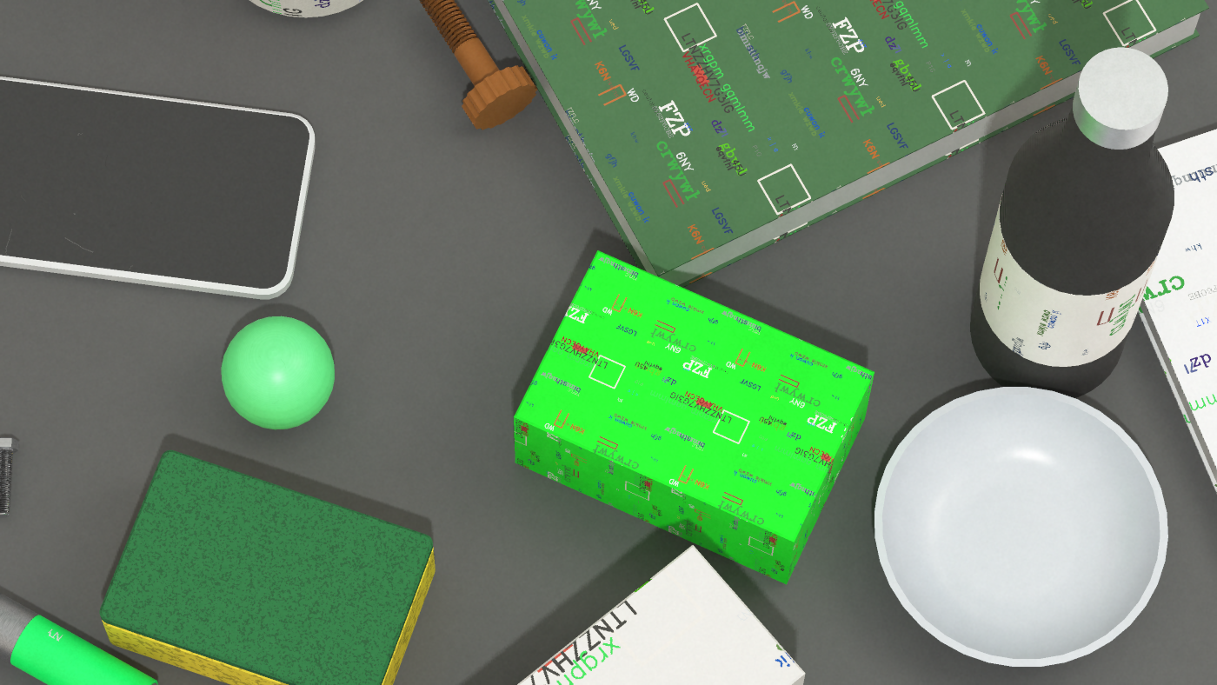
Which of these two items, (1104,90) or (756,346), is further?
(756,346)

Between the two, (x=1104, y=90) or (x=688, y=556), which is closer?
(x=1104, y=90)

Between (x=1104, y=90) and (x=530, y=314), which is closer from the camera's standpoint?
(x=1104, y=90)

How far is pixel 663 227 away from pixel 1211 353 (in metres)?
0.214

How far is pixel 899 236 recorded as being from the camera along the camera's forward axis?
161.9cm

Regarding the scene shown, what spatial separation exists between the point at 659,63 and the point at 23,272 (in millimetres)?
259

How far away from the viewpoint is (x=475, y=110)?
1.613 meters

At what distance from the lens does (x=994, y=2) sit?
1624mm

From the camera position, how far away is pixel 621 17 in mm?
1620

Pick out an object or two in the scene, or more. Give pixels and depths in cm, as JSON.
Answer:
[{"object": "ball", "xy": [277, 372], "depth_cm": 155.3}]

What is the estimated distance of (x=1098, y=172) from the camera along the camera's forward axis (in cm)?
142.0

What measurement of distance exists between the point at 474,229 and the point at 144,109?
0.450 feet

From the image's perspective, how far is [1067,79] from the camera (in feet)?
5.320

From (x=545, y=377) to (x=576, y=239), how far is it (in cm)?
9.5

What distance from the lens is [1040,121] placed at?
5.369ft

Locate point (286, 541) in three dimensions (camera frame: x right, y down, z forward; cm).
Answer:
(-11.9, 7.3, 153.6)

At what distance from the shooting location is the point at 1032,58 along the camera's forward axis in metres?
1.616

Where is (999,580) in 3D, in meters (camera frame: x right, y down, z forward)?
(0.147, 0.089, 1.567)
